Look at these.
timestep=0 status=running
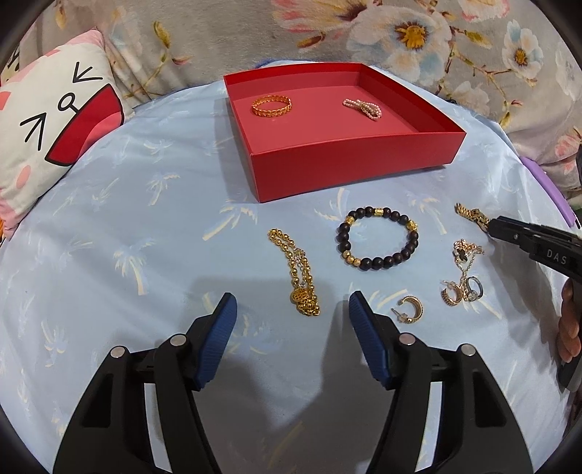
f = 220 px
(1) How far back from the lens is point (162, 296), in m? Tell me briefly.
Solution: The camera is 0.125 meters from point (162, 296).
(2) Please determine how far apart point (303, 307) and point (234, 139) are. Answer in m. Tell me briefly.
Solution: About 0.210 meters, straight-line.
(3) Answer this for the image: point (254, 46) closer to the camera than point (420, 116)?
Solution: no
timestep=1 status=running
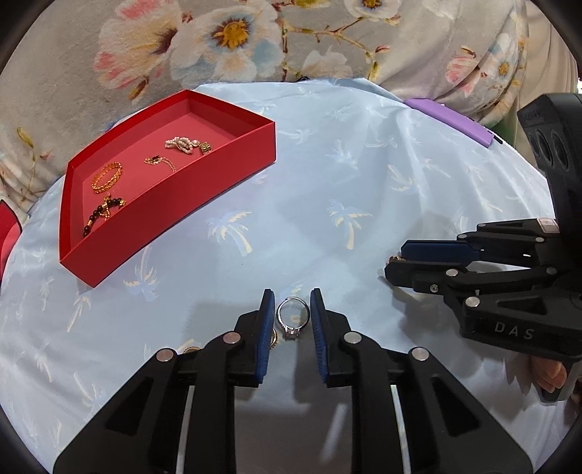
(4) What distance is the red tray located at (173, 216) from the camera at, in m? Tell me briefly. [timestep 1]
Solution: The depth is 0.185 meters.
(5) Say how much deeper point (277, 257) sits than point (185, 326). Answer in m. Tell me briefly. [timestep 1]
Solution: I'd say 0.036 meters.
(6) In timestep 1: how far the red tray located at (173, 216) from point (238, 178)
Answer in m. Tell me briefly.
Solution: It comes to 0.075 meters.
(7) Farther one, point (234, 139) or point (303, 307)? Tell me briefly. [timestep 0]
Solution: point (234, 139)
